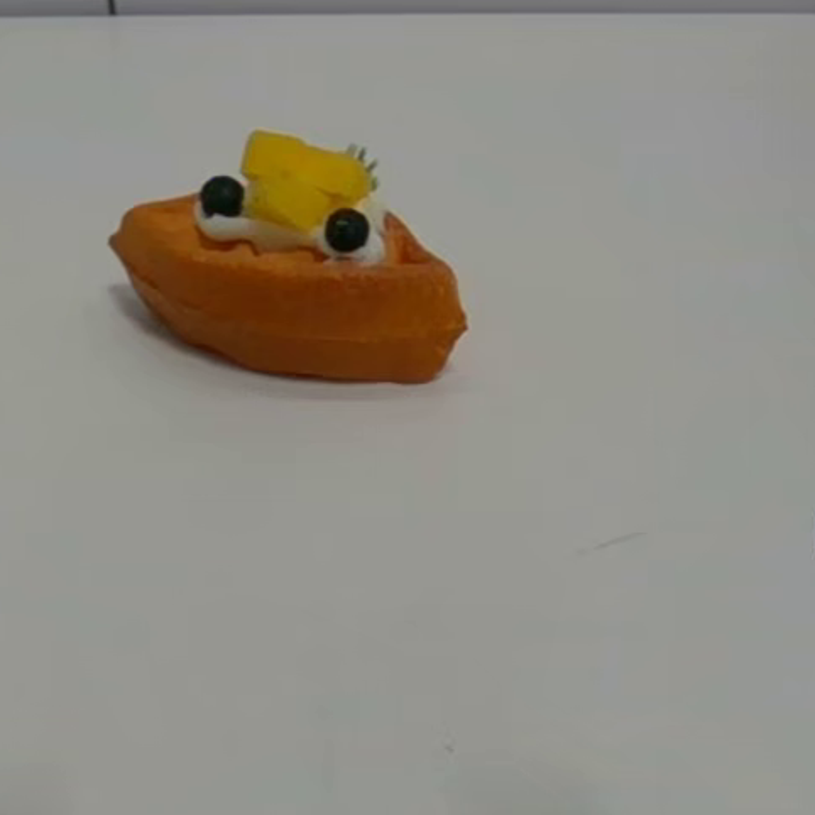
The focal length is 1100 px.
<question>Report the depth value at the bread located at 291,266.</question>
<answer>294 millimetres</answer>
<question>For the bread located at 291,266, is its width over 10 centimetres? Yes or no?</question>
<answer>No</answer>
